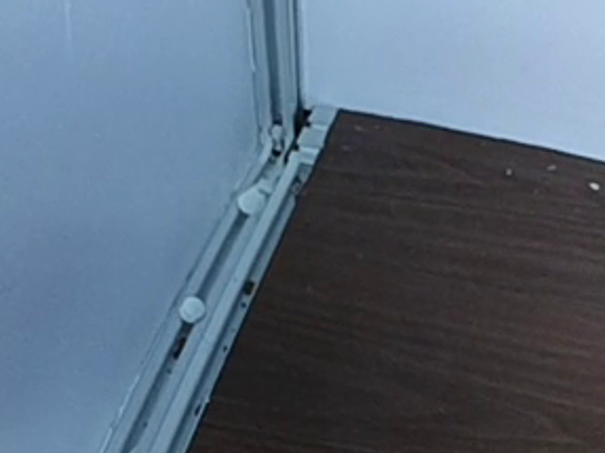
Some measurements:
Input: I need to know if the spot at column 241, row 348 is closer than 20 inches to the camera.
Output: yes
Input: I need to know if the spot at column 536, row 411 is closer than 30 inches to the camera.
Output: yes
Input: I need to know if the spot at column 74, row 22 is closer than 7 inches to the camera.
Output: no
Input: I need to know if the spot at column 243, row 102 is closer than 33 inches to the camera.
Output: yes
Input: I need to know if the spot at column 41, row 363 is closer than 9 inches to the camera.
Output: no
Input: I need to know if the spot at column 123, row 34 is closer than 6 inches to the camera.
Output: no
